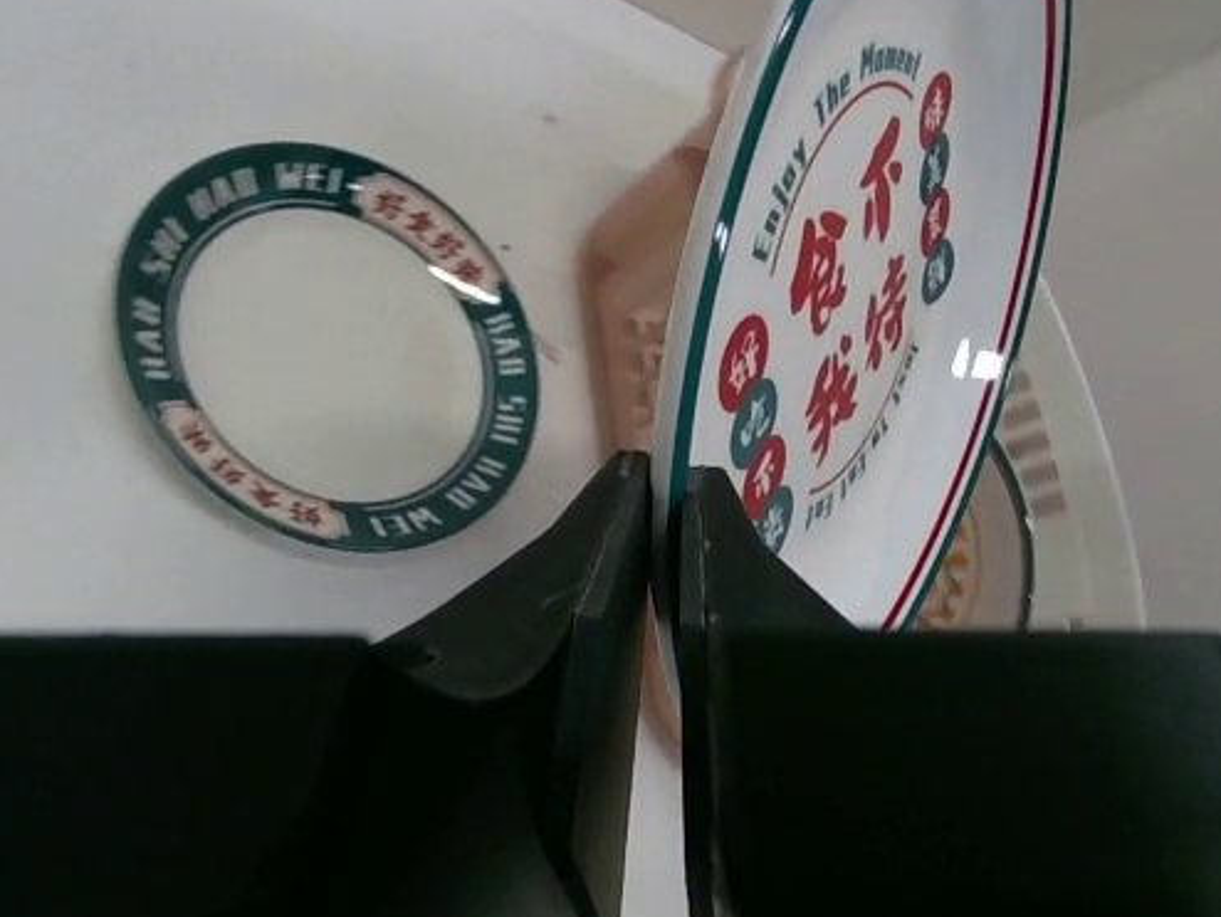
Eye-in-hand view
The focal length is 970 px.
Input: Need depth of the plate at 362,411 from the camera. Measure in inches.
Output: 17.4
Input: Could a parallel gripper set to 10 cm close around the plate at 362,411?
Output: no
